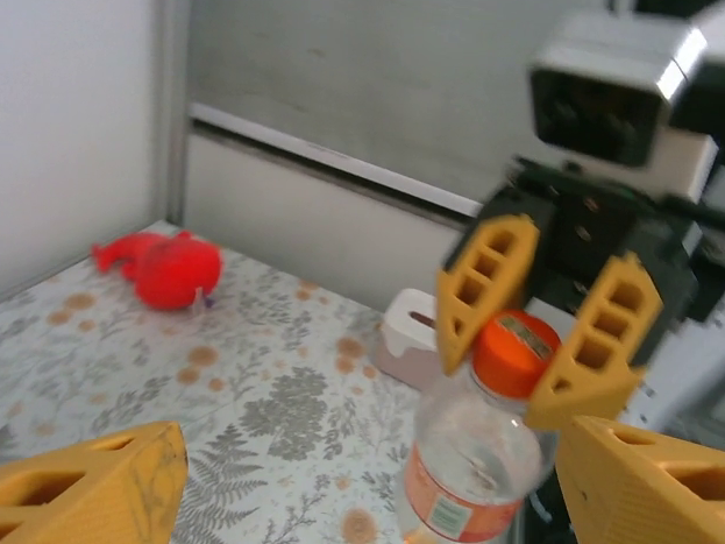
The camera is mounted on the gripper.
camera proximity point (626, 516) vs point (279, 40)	point (626, 516)
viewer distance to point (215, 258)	69.0 cm
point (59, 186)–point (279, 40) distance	42.6 cm
